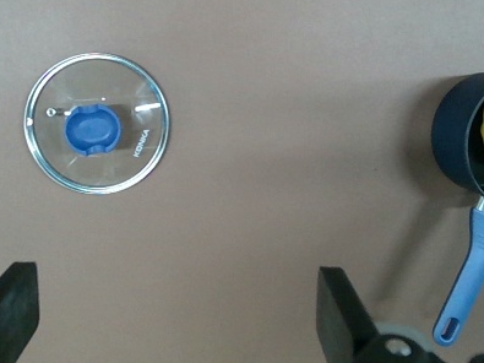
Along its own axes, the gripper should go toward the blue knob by 0.12 metres to the left and 0.02 metres up.
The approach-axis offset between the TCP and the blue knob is 0.38 metres.
